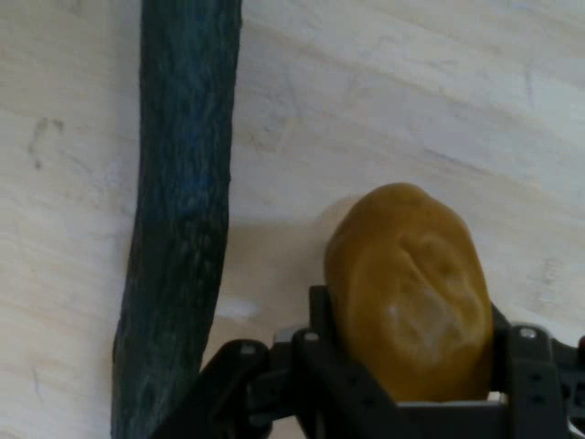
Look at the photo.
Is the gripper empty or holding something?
It seems to be holding the yellow-brown object.
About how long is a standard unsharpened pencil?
About 19 centimetres.
How far apart are the spot at pixel (143, 53) and the potato at (411, 293) in real space, point to point (centimetres)? A rough figure will do. Leave out the unit.
13
Which one is more in the foreground, the potato at (411, 293) or the spot at pixel (158, 135)?
potato at (411, 293)
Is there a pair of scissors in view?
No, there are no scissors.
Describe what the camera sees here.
A long, dark green object that looks like a cucumber lies on a pale, wood-grained surface. To its right, a lumpy yellow-brown object resembling a potato is at the black gripper at the bottom of the view.
Of the two, the spot at pixel (143, 53) and the spot at pixel (501, 155), which one is farther back?
spot at pixel (501, 155)
Judging from the image, how far is the point at (411, 91) from the cucumber at (183, 210) (centimetres)? A rough figure will do. Leave out the unit.
11
